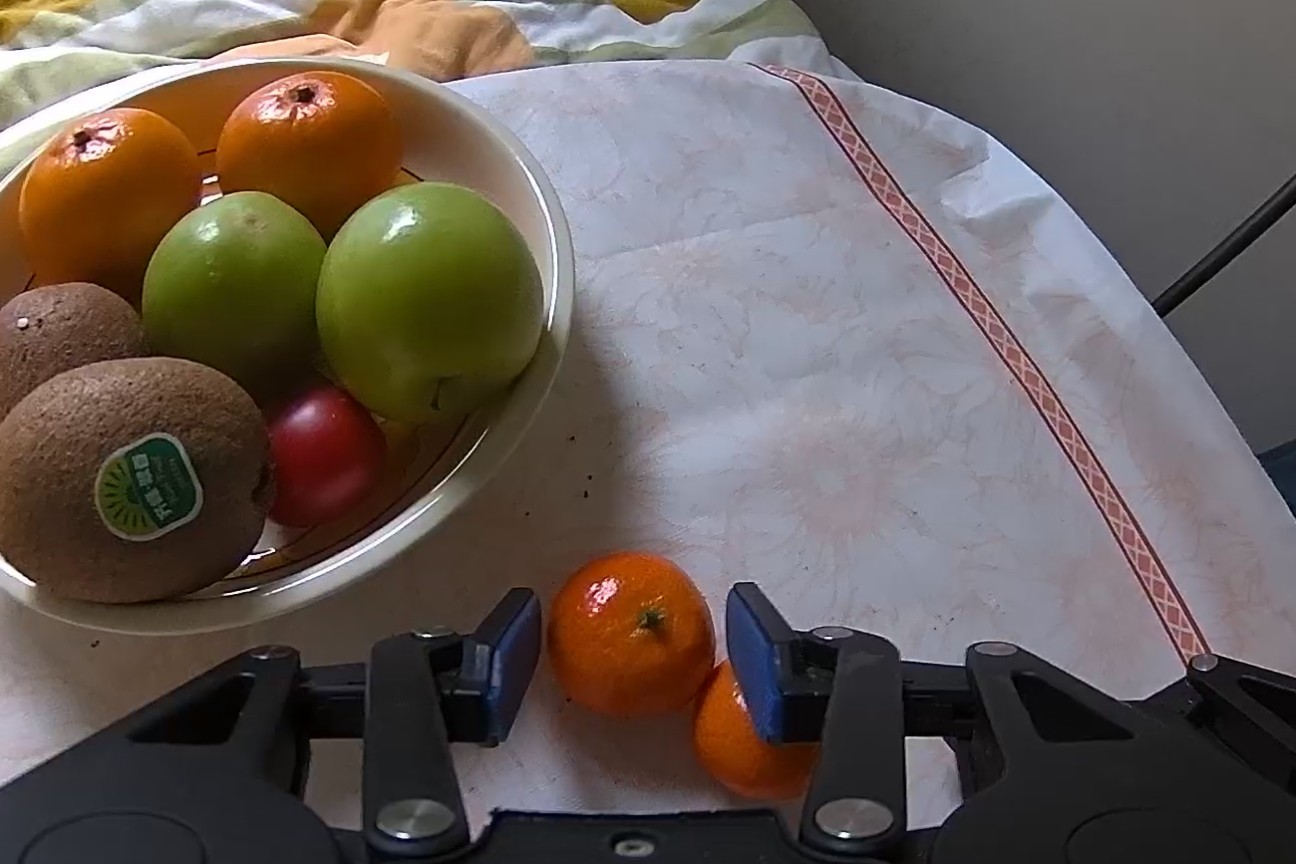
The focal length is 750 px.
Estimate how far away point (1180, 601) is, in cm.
22.9
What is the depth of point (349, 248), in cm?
14.7
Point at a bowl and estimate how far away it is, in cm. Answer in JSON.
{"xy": [438, 466], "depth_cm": 16.7}
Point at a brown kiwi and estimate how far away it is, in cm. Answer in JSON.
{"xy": [128, 480], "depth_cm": 11.4}
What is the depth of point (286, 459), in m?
0.155
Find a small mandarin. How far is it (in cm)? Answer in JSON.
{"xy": [626, 624], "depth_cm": 15.6}
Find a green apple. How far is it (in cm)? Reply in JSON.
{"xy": [433, 309], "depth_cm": 15.0}
